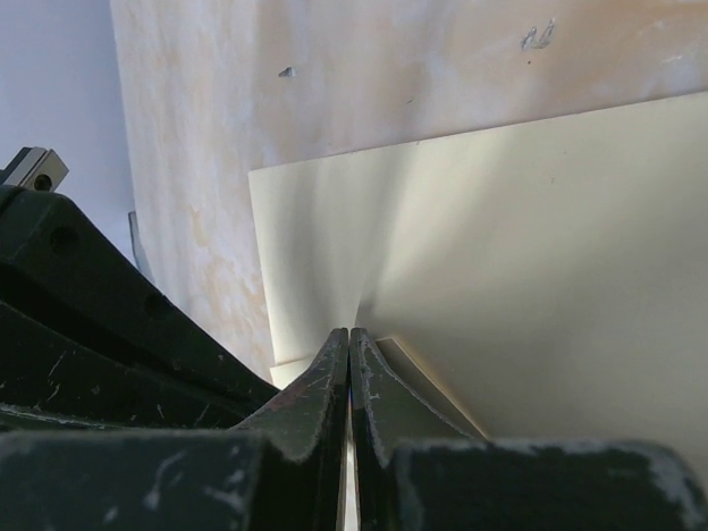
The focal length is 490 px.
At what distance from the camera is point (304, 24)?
5.90 inches

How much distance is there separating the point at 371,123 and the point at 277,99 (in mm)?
64

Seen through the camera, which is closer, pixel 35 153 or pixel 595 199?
pixel 595 199

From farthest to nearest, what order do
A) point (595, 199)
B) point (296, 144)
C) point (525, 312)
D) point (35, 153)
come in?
1. point (296, 144)
2. point (35, 153)
3. point (525, 312)
4. point (595, 199)

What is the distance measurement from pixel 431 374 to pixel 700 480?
0.225ft

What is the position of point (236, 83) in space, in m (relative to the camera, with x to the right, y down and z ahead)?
(-0.051, -0.079, 0.215)

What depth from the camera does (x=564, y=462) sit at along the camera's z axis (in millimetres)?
33

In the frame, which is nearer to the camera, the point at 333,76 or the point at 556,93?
the point at 556,93

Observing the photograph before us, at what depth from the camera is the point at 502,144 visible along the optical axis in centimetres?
9.1

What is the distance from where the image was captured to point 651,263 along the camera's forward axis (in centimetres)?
7.2

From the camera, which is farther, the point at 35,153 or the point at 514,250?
the point at 35,153

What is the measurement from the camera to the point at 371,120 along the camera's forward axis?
127 millimetres

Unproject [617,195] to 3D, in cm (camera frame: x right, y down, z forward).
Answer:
(4.0, -1.1, 7.3)

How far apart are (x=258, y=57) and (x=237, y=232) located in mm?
95

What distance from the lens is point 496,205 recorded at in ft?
0.313

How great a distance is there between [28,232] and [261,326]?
0.142 m

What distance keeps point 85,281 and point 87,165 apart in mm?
627

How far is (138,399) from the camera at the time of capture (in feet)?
0.440

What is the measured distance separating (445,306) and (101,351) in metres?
0.094

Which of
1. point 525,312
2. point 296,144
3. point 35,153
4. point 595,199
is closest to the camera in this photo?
point 595,199

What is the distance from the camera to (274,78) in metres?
0.177

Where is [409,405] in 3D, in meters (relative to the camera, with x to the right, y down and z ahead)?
(0.010, 0.025, 0.088)

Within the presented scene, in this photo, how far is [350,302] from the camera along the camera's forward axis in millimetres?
160
